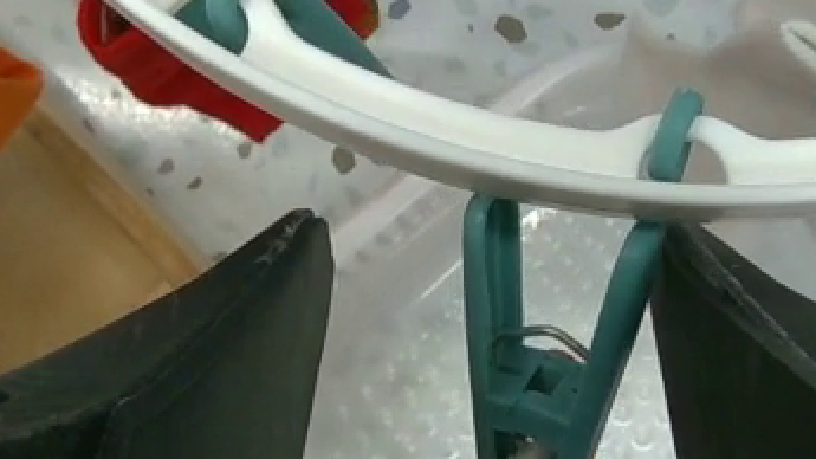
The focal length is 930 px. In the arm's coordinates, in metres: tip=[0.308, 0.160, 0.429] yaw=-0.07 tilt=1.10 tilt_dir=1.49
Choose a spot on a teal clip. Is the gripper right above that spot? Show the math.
Teal clip: pixel (545, 365)
Where the gripper would land: (483, 230)
Offset right in the image: about 0.008 m
Offset up in the image: about -0.019 m
Image right, in the arm's axes = (cos(yaw), sin(yaw)) = (cos(-0.07), sin(-0.07)) = (0.998, -0.070)
Image up, in the arm's axes = (-sin(yaw), cos(yaw)) = (0.070, 0.998)
Move = offset right * image right + offset up * image up = 0.008 * (0.998, -0.070) + (-0.019) * (0.070, 0.998) = (0.007, -0.020) m
New position = tip + move = (0.308, 0.160) + (0.007, -0.020) = (0.315, 0.140) m
Length of the move = sqrt(0.007^2 + (-0.020)^2) = 0.021 m
Lined up (within 0.02 m)? 0.021 >= 0.02, so no
